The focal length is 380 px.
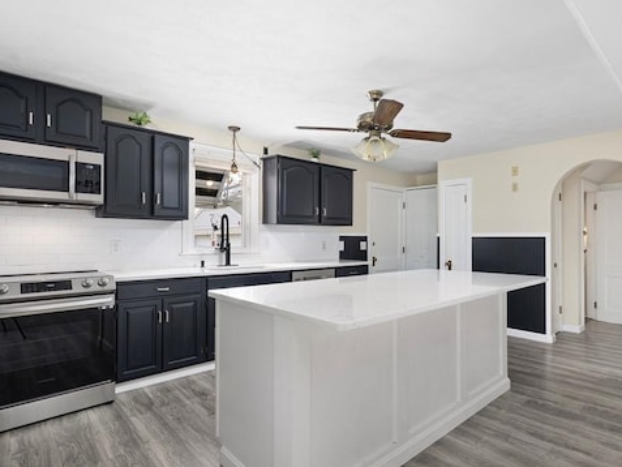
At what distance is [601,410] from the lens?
254cm

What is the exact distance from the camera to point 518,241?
4.66 m

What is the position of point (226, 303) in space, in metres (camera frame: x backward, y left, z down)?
(-2.18, 0.46, 0.39)

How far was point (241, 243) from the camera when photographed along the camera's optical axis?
456 centimetres

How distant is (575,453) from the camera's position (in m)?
2.05

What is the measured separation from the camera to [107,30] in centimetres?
234

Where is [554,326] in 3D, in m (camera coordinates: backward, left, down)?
(-4.59, -3.12, 1.19)

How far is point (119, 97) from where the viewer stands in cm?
337

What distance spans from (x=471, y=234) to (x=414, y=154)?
53.8 inches

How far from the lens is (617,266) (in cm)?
517

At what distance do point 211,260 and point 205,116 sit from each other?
1.50 m

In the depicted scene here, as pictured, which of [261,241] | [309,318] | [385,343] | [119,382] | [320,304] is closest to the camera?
[309,318]

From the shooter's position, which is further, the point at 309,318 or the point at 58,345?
the point at 58,345

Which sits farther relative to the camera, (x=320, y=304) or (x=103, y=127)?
(x=103, y=127)

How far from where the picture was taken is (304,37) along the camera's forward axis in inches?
90.4

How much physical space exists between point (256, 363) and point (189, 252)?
8.16 ft

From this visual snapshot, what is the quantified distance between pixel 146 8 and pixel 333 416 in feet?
7.44

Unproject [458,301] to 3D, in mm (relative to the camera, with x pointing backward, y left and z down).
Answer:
(-1862, -747, 346)

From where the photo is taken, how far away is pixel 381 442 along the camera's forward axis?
6.51ft

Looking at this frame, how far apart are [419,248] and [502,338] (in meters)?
3.41

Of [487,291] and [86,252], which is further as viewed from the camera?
[86,252]

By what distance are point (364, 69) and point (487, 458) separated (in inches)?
101

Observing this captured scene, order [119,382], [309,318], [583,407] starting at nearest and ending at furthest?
[309,318], [583,407], [119,382]
